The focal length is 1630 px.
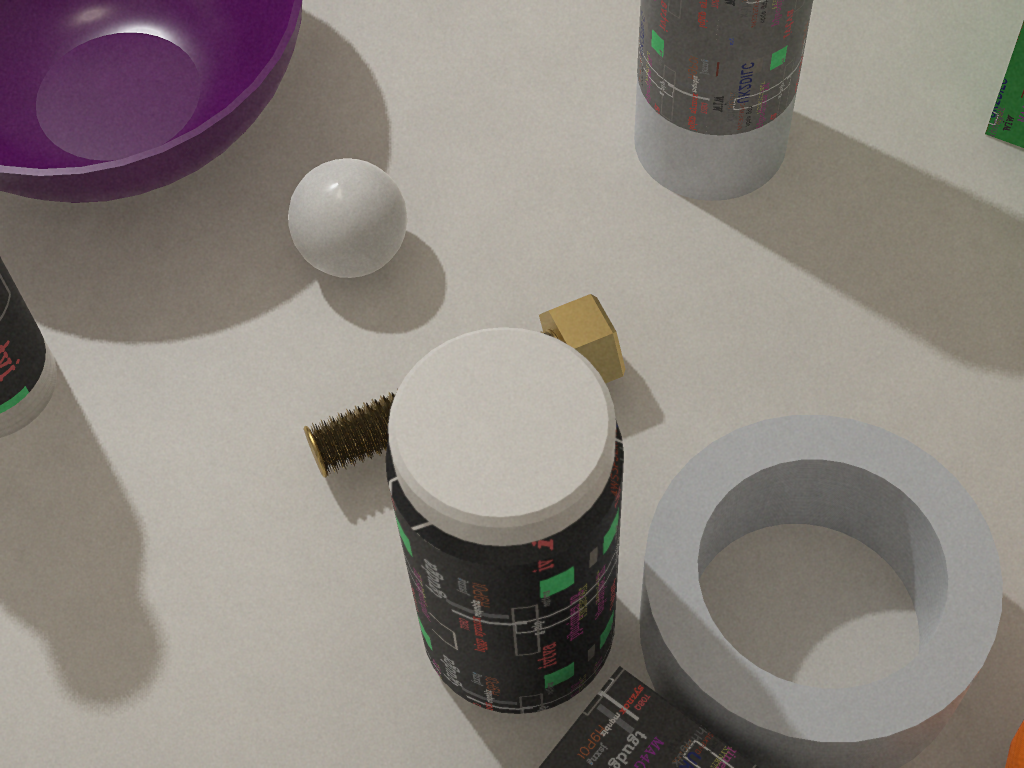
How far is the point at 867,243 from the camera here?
618 mm

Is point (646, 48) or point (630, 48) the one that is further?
point (630, 48)

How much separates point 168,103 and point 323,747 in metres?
0.28

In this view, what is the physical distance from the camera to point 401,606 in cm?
55.1

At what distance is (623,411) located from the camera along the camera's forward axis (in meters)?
0.58

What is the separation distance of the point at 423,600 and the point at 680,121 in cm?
21.7

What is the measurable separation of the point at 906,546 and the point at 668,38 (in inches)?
7.49

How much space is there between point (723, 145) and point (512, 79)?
106 mm

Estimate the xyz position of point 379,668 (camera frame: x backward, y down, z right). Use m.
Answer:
(-0.540, 0.094, -0.044)

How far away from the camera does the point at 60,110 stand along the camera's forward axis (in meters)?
0.66

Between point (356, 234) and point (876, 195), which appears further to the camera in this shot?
point (876, 195)

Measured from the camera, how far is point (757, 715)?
478mm

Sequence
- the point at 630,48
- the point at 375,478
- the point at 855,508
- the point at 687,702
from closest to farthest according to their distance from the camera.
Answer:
the point at 687,702 < the point at 855,508 < the point at 375,478 < the point at 630,48

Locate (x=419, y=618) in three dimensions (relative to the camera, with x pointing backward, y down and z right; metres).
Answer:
(-0.507, 0.073, -0.029)

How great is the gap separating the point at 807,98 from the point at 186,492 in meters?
0.29

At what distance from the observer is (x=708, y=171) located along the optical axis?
0.61 meters

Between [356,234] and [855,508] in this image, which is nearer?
[855,508]

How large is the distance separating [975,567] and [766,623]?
0.249 ft

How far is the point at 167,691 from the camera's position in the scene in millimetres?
538

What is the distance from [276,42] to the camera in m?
0.64

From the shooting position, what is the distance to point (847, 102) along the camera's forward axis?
2.139ft

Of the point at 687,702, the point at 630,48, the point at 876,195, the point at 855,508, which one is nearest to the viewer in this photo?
the point at 687,702

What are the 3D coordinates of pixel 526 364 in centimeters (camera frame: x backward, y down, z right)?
(-42.9, -0.5, 0.4)
